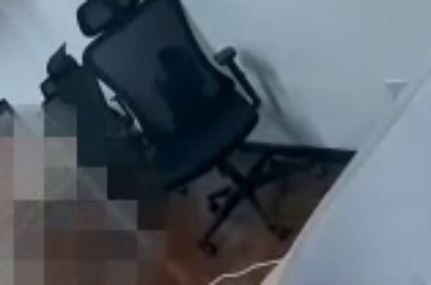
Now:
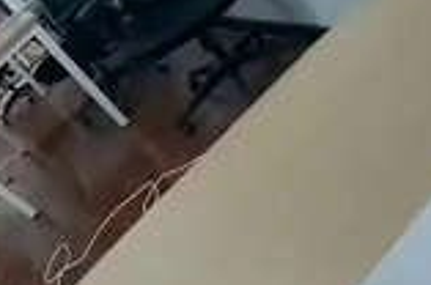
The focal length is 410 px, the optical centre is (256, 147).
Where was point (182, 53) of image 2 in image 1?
[202, 180]
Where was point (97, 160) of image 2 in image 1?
[122, 280]
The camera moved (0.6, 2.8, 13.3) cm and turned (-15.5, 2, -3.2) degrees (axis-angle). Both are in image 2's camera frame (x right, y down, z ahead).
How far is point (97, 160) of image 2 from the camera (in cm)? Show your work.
In image 1: (122, 280)
Lens distortion: too large to triangulate
Depth ~ 214.0 cm
